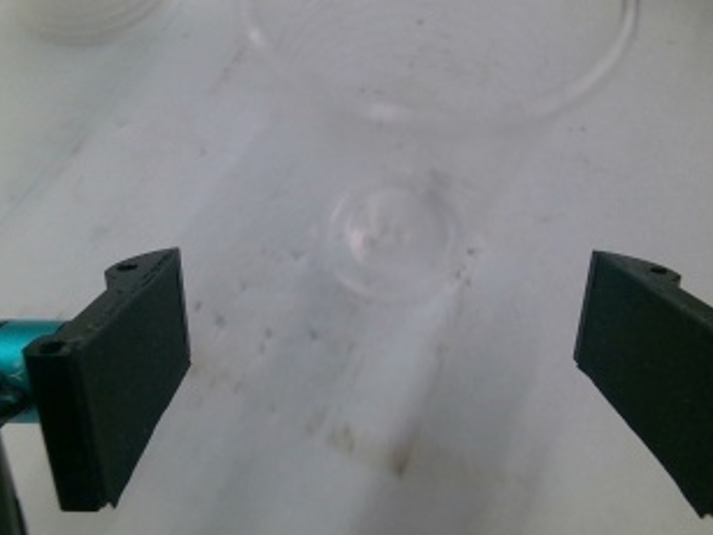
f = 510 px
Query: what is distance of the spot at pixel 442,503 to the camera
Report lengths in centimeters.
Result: 14 centimetres
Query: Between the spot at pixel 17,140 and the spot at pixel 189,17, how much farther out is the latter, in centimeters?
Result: 3 centimetres
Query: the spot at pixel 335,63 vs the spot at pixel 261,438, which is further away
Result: The spot at pixel 335,63
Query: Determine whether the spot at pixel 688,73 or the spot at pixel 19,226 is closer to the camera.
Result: The spot at pixel 19,226
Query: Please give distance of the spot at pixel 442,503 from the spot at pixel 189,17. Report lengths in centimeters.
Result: 22 centimetres
